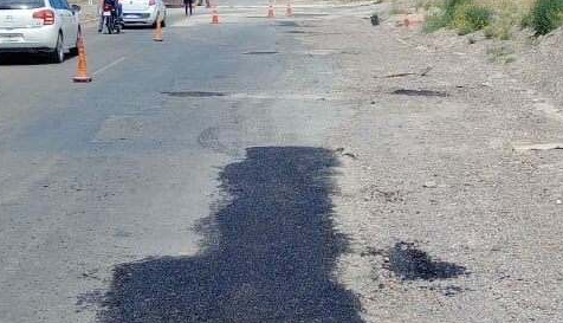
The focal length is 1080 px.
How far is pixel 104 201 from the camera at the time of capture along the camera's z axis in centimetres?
900

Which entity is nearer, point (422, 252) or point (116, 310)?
point (116, 310)

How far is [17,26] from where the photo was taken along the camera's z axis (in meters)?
22.7

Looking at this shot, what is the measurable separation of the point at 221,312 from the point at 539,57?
15106 mm

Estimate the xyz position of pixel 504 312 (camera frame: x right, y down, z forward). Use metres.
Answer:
(1.24, 0.84, 5.99)

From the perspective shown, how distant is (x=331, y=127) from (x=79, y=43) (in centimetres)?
766

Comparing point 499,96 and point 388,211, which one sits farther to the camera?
point 499,96

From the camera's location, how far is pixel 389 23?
133 ft

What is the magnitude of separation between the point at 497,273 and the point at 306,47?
69.8 feet

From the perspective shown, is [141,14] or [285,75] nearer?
[285,75]

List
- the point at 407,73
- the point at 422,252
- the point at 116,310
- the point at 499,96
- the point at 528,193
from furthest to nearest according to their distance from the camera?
1. the point at 407,73
2. the point at 499,96
3. the point at 528,193
4. the point at 422,252
5. the point at 116,310

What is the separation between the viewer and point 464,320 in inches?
232

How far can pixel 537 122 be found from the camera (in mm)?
13124

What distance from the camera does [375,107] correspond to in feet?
49.7

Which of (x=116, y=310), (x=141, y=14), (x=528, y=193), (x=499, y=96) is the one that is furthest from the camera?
(x=141, y=14)

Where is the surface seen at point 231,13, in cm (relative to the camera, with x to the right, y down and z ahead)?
(-252, -743, 5428)

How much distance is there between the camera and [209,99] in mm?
16127

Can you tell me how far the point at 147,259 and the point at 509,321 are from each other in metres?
2.51

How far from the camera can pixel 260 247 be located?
7.44m

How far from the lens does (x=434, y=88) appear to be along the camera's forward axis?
1736 cm

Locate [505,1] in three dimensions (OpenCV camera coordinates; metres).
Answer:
(7.76, -5.53, 36.98)

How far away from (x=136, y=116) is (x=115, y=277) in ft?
25.1

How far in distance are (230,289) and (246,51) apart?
66.3 feet
